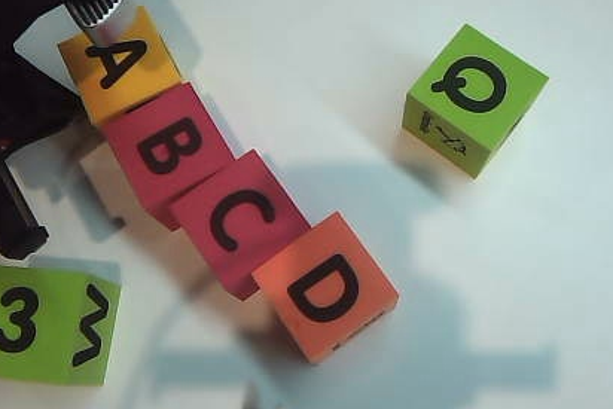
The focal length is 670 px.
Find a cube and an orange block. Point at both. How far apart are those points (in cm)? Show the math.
Cube: pixel (469, 98), depth ≈ 33.9 cm
Orange block: pixel (325, 284), depth ≈ 31.5 cm
Offset in the image plane ≈ 11.5 cm
Depth offset = 33.9 − 31.5 = 2.4 cm
Distance = √(offset in the image plane² + depth offset²) = √(11.5² + 2.4²) = 11.7 cm
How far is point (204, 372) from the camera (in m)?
0.354
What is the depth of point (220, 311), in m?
0.363
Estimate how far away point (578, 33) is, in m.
0.402
